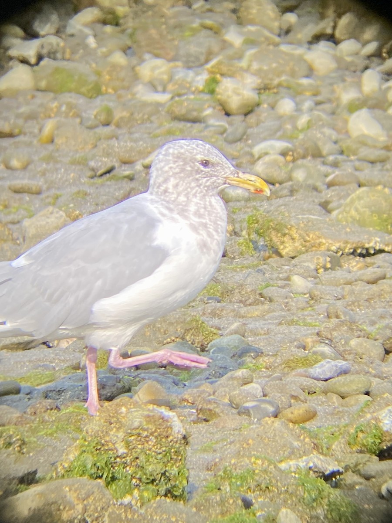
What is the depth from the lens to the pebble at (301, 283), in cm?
581.6
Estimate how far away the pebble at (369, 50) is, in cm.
1152.3
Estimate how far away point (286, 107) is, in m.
10.156
